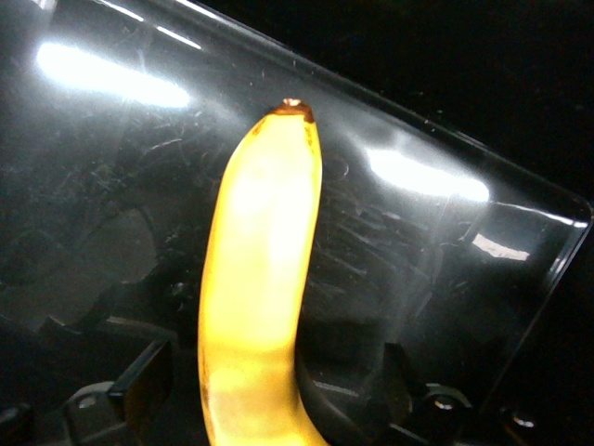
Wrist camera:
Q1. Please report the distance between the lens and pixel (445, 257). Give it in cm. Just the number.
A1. 15.5

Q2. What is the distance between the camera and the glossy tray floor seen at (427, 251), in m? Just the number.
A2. 0.155

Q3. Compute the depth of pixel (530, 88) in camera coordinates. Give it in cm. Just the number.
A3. 9.8

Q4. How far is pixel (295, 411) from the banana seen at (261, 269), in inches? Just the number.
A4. 2.2

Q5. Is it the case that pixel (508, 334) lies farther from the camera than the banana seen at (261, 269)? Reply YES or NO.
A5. YES

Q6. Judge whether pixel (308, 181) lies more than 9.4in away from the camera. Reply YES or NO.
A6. NO

